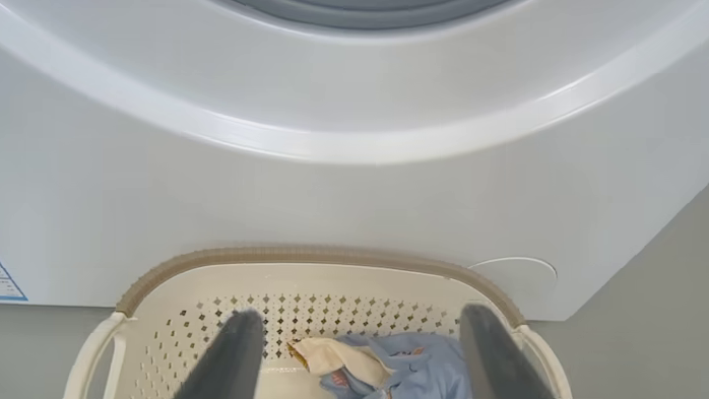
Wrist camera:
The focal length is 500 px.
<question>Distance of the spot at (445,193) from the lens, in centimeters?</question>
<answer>32.7 cm.</answer>
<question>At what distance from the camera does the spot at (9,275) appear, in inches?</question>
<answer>14.5 in.</answer>
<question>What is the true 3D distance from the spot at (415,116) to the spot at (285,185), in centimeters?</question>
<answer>9.2 cm.</answer>
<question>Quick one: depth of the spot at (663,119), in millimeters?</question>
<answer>287 mm.</answer>
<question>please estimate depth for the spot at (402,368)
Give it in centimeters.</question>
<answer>35.2 cm.</answer>
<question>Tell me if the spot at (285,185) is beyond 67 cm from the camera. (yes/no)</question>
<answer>No.</answer>
